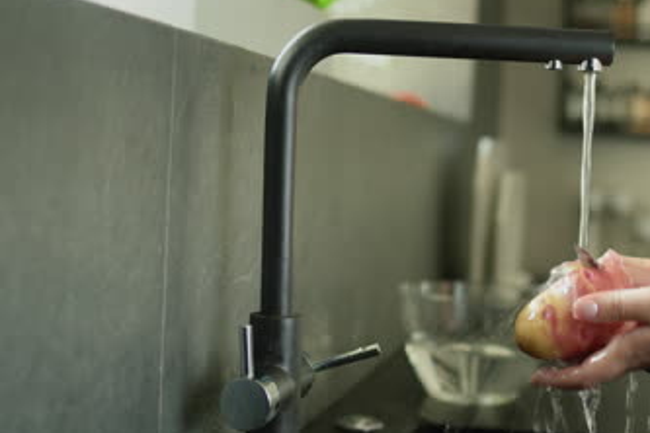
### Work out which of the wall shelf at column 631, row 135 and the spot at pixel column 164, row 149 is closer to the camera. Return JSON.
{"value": "spot at pixel column 164, row 149"}

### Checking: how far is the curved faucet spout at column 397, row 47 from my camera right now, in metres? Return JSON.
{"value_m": 1.106}

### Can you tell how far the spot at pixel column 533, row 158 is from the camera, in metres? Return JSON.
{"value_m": 4.140}

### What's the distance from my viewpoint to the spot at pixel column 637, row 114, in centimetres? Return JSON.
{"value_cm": 401.3}

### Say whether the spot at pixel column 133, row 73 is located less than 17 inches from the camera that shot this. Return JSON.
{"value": false}

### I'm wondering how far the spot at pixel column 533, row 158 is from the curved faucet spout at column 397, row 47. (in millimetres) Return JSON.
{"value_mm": 3044}

